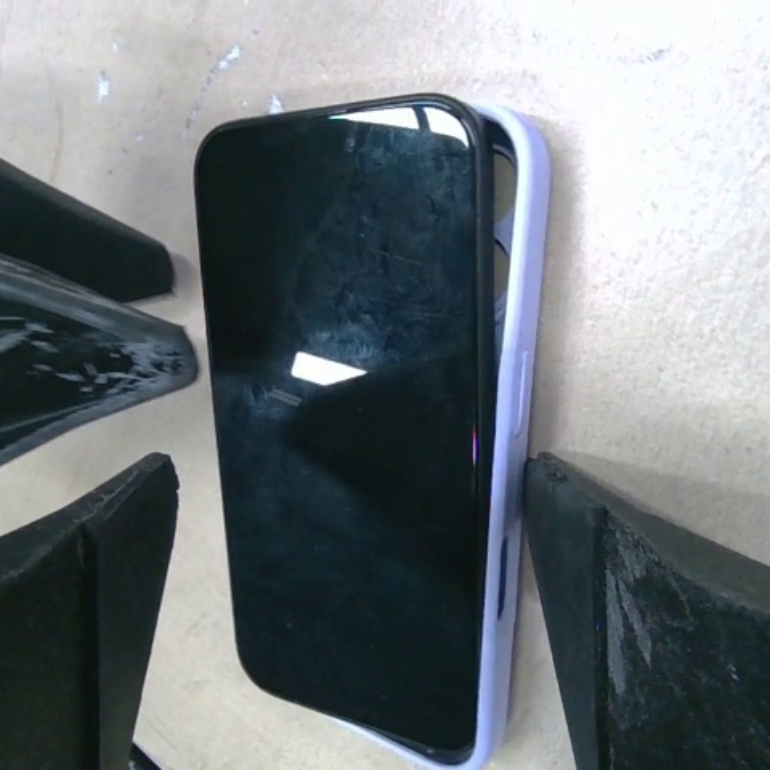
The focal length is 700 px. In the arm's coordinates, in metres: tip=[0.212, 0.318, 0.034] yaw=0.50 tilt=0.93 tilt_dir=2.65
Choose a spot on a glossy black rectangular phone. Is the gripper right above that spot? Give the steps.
Glossy black rectangular phone: at (342, 193)
Where the gripper would land: (361, 463)
Error right in the image: about -0.001 m
Error up in the image: about 0.057 m
Image right, in the arm's axes = (cos(yaw), sin(yaw)) = (cos(0.50), sin(0.50)) = (0.878, 0.479)
Image up, in the arm's axes = (-sin(yaw), cos(yaw)) = (-0.479, 0.878)
Move = error right * image right + error up * image up = -0.001 * (0.878, 0.479) + 0.057 * (-0.479, 0.878) = (-0.028, 0.050) m
New position = tip + move = (0.212, 0.318) + (-0.028, 0.050) = (0.184, 0.368) m
Length of the move = sqrt((-0.028)^2 + 0.050^2) = 0.057 m
Lined up (within 0.02 m)? 0.057 >= 0.02, so no
